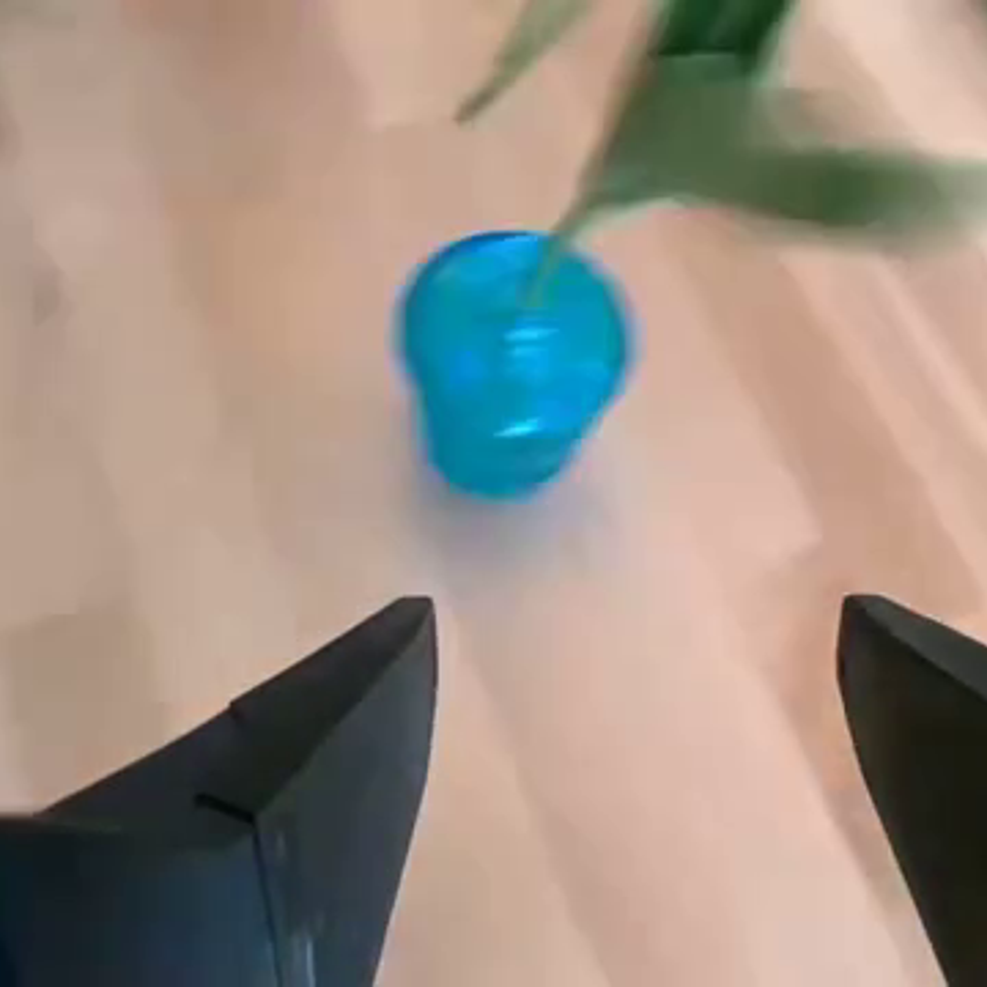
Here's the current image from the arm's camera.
> What is the separation between the fingertips and the blue vase at [511, 357]?
approx. 6.0 inches
